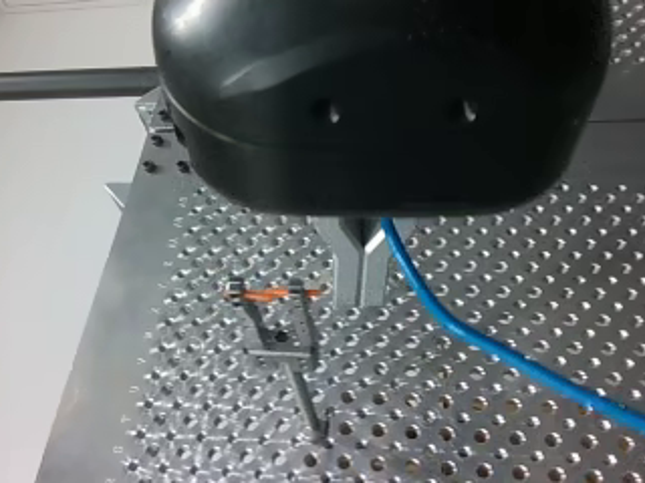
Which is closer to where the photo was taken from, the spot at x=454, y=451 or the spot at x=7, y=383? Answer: the spot at x=454, y=451
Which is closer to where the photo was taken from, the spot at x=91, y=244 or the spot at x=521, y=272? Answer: the spot at x=521, y=272
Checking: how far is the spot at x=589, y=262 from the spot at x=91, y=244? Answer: 1217 millimeters
